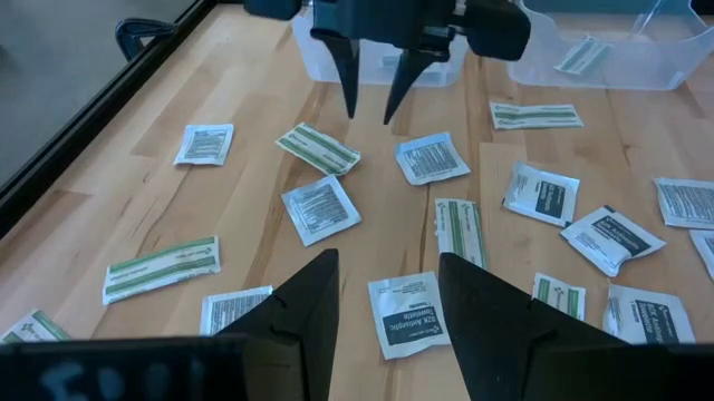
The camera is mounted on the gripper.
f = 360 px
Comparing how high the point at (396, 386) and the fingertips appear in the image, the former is lower.
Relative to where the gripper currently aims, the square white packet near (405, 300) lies 2.2 cm to the right and 9.7 cm down.
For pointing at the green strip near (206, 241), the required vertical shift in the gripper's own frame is down.
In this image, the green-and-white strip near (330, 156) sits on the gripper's left.
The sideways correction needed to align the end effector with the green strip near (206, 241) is 13.7 cm to the left.
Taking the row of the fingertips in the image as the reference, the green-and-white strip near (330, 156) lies above it.
